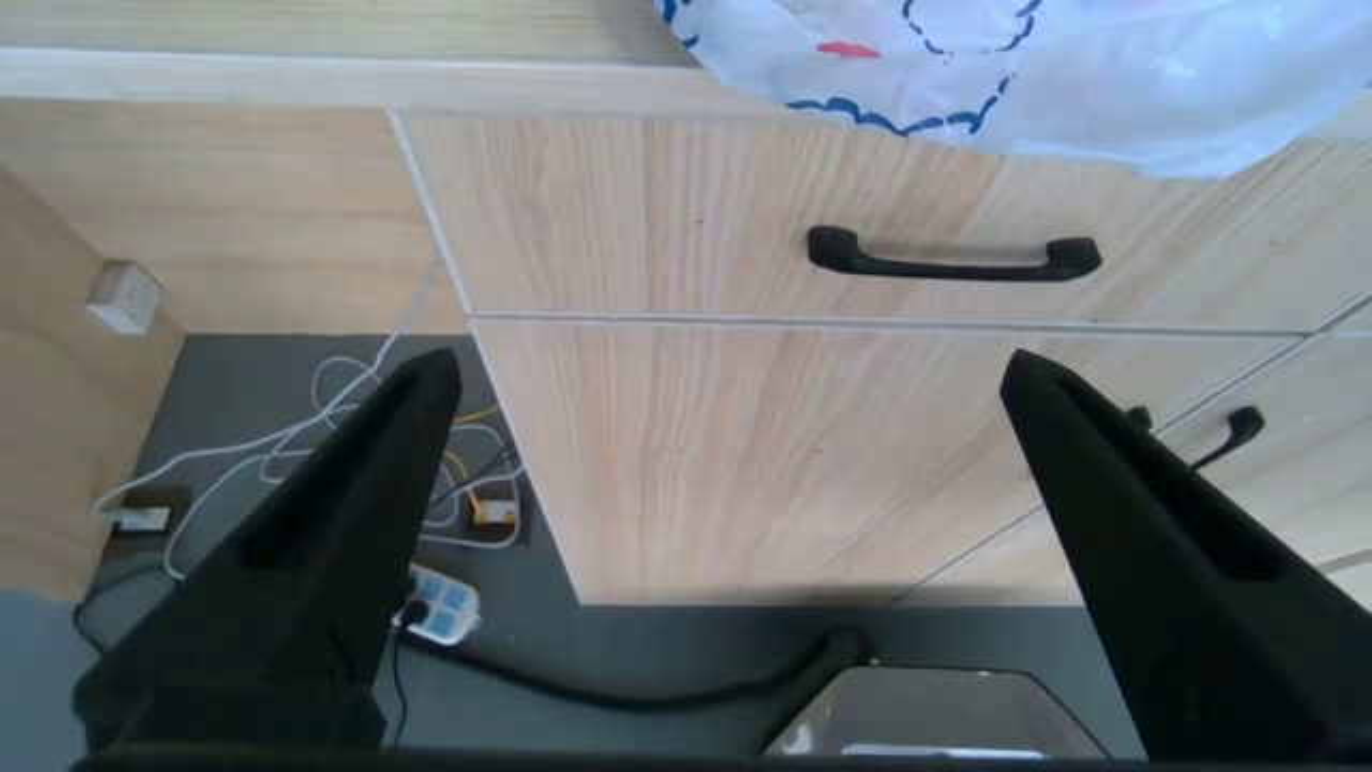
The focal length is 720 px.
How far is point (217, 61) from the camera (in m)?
0.221
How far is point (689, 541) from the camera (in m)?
0.716
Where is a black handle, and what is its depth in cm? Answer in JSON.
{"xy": [837, 254], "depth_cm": 30.2}
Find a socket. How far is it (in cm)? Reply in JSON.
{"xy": [125, 292], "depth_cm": 99.6}
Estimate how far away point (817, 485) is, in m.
0.579
